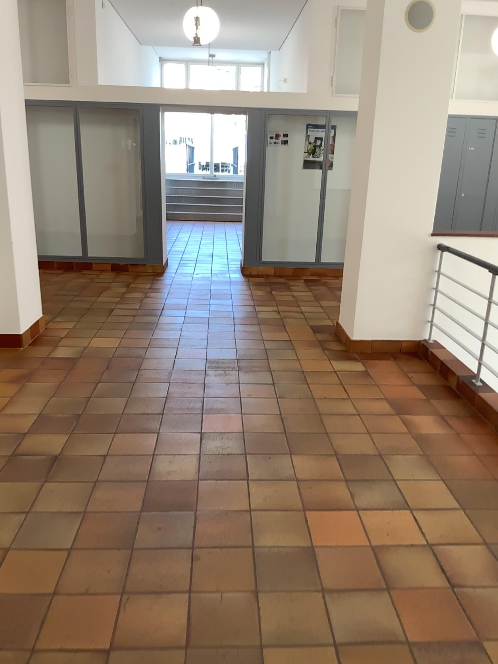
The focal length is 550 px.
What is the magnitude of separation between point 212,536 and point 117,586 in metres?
0.46

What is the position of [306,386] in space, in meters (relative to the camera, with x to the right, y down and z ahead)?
(0.42, 0.45, 4.02)

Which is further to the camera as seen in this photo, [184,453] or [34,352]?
[34,352]

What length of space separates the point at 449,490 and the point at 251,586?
1202mm

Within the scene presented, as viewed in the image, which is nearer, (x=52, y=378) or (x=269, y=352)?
(x=52, y=378)

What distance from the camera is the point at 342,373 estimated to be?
4.27 m

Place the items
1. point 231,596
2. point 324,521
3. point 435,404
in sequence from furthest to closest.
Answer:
point 435,404 > point 324,521 > point 231,596

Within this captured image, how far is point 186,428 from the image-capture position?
3.35 meters

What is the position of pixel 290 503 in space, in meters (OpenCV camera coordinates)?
(0.20, 0.86, 2.64)

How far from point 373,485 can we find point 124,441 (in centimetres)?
140

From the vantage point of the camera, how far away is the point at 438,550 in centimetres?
236

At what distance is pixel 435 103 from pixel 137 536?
368cm

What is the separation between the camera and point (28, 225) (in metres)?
4.48

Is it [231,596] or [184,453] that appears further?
[184,453]

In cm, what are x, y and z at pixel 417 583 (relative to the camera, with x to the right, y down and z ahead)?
(67, 102, 217)

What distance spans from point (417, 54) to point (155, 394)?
3.13 m

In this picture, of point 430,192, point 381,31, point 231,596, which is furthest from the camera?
point 430,192

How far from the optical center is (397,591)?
2.12 metres

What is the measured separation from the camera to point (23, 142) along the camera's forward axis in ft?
14.5

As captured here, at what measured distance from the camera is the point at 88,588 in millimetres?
2084

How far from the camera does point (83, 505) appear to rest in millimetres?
2562

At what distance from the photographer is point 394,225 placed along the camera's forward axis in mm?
4445

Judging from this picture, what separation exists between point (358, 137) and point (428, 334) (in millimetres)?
1747
